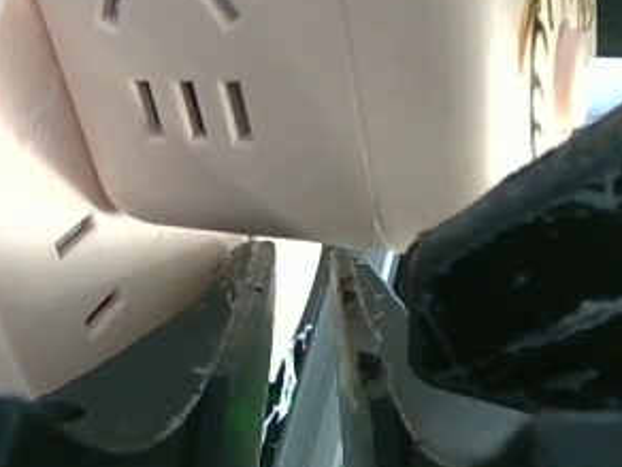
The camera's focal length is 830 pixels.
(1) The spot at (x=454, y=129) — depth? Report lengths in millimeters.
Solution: approx. 82 millimetres
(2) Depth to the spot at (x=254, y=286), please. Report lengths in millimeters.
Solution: approx. 129 millimetres
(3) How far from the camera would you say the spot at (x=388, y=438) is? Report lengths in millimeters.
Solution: approx. 76 millimetres
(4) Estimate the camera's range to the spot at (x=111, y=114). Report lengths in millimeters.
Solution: approx. 102 millimetres
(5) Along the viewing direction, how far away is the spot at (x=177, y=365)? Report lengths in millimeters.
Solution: approx. 92 millimetres
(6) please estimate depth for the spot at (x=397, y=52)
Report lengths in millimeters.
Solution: approx. 80 millimetres
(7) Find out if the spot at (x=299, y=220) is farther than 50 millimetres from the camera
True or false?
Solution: true
